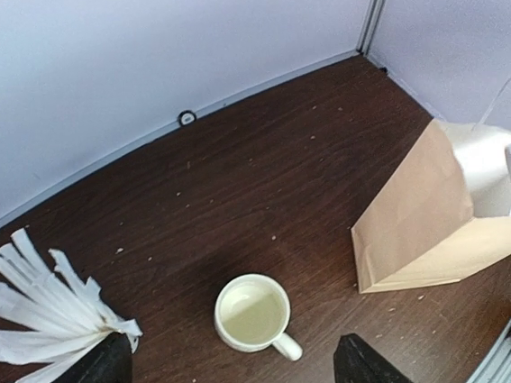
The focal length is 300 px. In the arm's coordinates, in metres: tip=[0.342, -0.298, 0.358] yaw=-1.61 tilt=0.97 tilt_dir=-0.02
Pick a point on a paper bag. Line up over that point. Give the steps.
Paper bag: at (427, 232)
Spot straight below the gripper: (237, 358)
Error right in the image: about 0.193 m
Error up in the image: about 0.103 m
Image right, in the arm's axes = (cos(yaw), sin(yaw)) = (cos(-1.61), sin(-1.61)) = (-0.039, -0.999)
Image up, in the arm's axes = (-sin(yaw), cos(yaw)) = (0.999, -0.039)
Move = error right * image right + error up * image up = 0.193 * (-0.039, -0.999) + 0.103 * (0.999, -0.039) = (0.095, -0.197) m
New position = tip + move = (0.342, -0.298) + (0.095, -0.197) = (0.437, -0.495) m
Distance to move = sqrt(0.095^2 + (-0.197)^2) = 0.219 m
Lined up before the move (within 0.02 m)? 0.219 >= 0.02, so no
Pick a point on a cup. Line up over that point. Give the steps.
Cup: at (253, 307)
Spot straight below the gripper: (237, 358)
Error right in the image: about 0.022 m
Error up in the image: about 0.073 m
Image right, in the arm's axes = (cos(yaw), sin(yaw)) = (cos(-1.61), sin(-1.61)) = (-0.039, -0.999)
Image up, in the arm's axes = (-sin(yaw), cos(yaw)) = (0.999, -0.039)
Move = error right * image right + error up * image up = 0.022 * (-0.039, -0.999) + 0.073 * (0.999, -0.039) = (0.072, -0.025) m
New position = tip + move = (0.342, -0.298) + (0.072, -0.025) = (0.414, -0.323) m
Distance to move = sqrt(0.072^2 + (-0.025)^2) = 0.076 m
Lined up before the move (within 0.02 m)? 0.076 >= 0.02, so no
